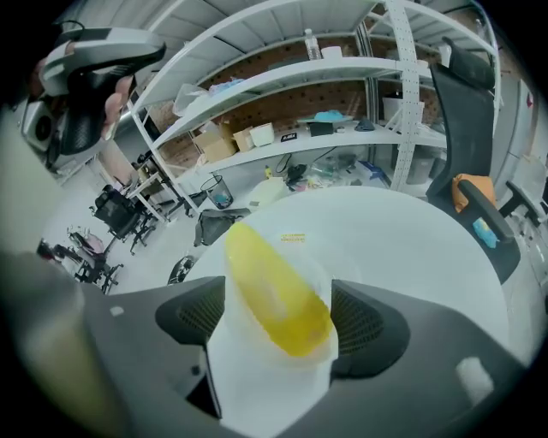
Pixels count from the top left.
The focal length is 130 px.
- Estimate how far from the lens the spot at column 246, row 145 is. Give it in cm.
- Roughly 82.6 centimetres.
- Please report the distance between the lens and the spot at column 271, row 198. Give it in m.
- Roughly 0.722 metres.
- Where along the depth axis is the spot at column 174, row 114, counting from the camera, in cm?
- Roughly 111.0 centimetres.
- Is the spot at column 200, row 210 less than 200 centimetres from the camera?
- Yes.
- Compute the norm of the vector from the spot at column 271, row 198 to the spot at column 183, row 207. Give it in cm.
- Roughly 197.7 centimetres.
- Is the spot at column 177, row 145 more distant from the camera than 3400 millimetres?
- No.
